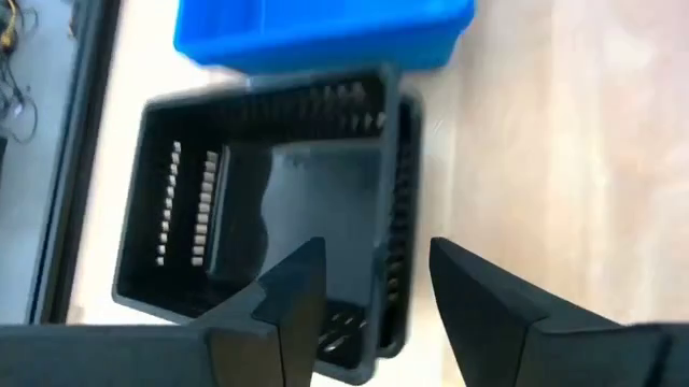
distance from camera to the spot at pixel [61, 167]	11.2 in
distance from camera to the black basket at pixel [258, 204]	9.0 in
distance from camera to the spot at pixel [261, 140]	8.8 in
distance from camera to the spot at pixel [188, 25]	7.4 in
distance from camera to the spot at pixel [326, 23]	6.0 in
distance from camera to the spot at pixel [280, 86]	6.3 in
